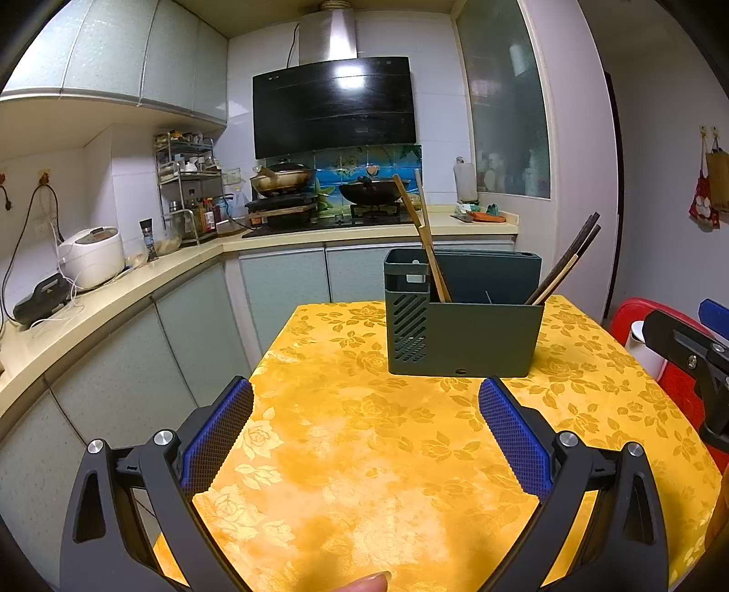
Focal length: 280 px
Q1. What's the range from the camera to pixel column 436, row 375?
[A] 239 mm
[B] 380 mm
[C] 603 mm
A1. B

Q2. How far does pixel column 490, row 127 lie from the point of view of this shot?
[A] 2255 mm
[B] 1045 mm
A2. B

Q3. From this vantage point, how far off is pixel column 306, row 396?
[A] 359 mm
[B] 661 mm
A3. A

Q4. Calculate the distance from pixel column 331, row 163 to pixel column 490, row 127.
[A] 865 mm
[B] 448 mm
A4. A

